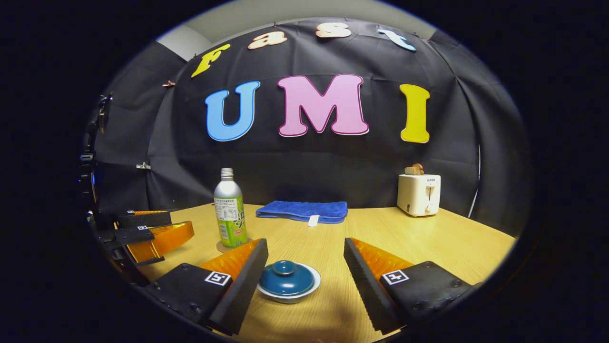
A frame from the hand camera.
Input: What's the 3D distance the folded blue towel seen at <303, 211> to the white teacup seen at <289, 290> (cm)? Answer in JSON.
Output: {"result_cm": 47}
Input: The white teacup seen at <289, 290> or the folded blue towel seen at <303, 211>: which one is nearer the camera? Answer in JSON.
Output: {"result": "white teacup"}
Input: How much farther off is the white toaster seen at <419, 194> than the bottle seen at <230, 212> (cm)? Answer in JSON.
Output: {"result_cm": 14}
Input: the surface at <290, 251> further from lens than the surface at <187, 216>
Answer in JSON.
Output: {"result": false}
